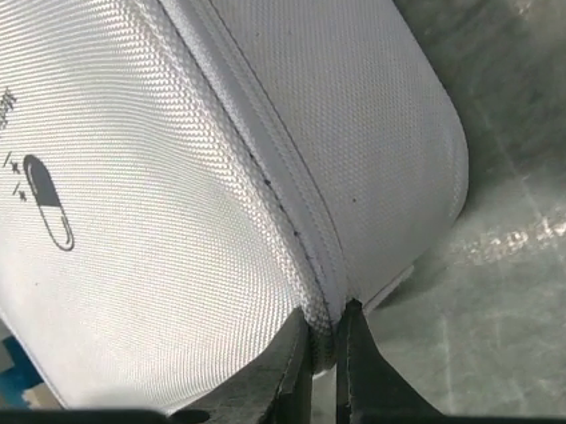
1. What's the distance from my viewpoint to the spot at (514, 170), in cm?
17.6
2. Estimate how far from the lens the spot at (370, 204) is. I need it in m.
0.144
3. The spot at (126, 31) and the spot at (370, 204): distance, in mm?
75
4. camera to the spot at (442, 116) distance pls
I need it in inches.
6.8
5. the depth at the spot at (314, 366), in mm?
113
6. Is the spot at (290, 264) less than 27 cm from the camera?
Yep
